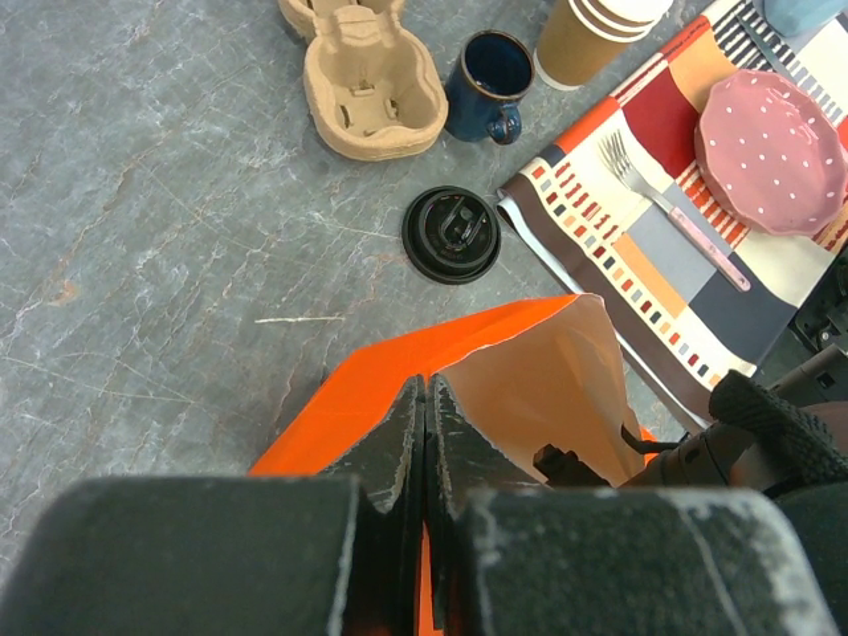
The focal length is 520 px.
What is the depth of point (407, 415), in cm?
11.0
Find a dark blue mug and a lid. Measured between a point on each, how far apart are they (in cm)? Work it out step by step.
Dark blue mug: pixel (493, 73), depth ≈ 45.0 cm
Lid: pixel (452, 231), depth ≈ 44.8 cm
Offset across the image ≈ 14.3 cm
Depth offset = 45.0 - 44.8 = 0.2 cm
Total distance = √(offset across the image² + depth offset²) = √(14.3² + 0.2²) = 14.3 cm
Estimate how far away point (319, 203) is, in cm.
43.8
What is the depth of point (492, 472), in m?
0.081
